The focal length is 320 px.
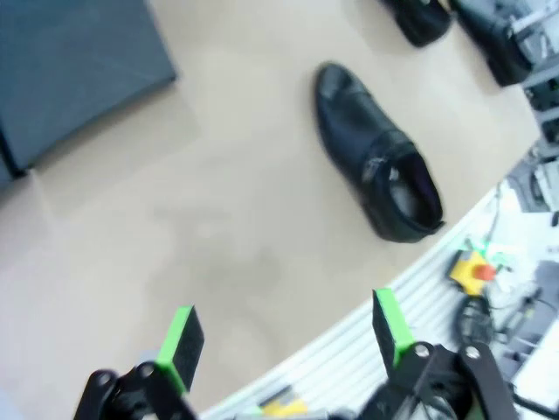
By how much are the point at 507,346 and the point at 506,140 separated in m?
0.571

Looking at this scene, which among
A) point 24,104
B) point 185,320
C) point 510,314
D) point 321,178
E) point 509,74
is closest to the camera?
point 185,320

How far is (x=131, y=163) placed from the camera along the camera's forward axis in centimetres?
36.0

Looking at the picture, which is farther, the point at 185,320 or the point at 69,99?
the point at 69,99

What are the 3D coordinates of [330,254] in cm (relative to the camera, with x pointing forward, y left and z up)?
(42.4, -6.7, -5.2)

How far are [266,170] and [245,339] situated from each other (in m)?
0.221

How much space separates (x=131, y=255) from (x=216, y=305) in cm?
12.3

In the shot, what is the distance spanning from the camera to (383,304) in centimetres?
11.6

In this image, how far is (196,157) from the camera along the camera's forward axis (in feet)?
1.255

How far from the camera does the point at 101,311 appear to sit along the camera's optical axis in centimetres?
34.0

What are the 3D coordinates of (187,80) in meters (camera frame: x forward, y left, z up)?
(0.383, 0.125, 0.179)

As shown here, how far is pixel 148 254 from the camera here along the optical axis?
0.362m

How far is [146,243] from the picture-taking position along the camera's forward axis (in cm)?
36.1

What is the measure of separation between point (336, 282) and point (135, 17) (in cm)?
42.4

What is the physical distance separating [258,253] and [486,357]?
1.091 feet

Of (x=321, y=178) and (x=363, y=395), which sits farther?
(x=363, y=395)

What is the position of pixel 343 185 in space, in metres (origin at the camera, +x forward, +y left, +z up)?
(0.434, -0.087, 0.041)

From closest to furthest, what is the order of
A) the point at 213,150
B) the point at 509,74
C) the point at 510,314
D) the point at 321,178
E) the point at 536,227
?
the point at 213,150 < the point at 321,178 < the point at 509,74 < the point at 536,227 < the point at 510,314

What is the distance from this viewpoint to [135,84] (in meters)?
0.302

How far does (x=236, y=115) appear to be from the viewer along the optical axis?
39.9cm

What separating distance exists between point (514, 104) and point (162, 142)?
29.40 inches

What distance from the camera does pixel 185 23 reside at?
1.261ft

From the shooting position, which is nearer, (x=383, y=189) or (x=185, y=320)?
(x=185, y=320)
